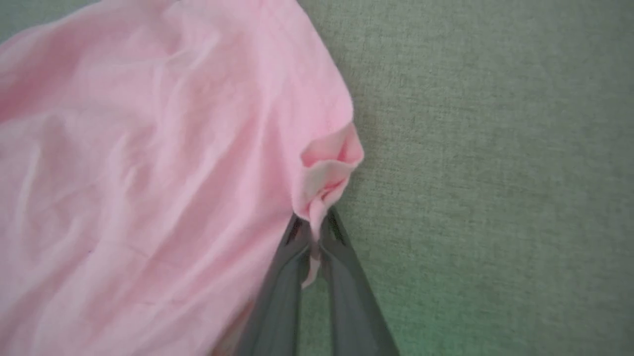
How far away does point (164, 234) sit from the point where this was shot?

~114 millimetres

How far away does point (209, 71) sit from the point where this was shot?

~130 millimetres

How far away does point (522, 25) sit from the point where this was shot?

~129 millimetres

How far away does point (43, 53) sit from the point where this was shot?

~135 millimetres

